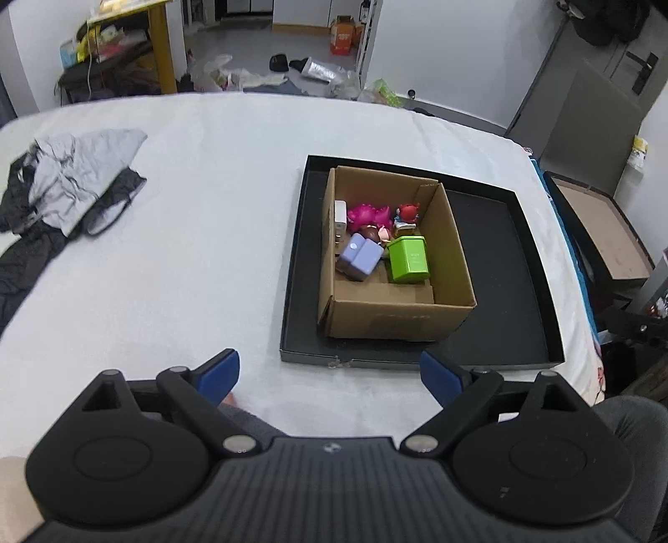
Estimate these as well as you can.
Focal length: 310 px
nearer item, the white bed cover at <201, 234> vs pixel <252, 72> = The white bed cover at <201, 234>
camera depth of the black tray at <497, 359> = 384 mm
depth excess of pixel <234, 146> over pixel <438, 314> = 240 mm
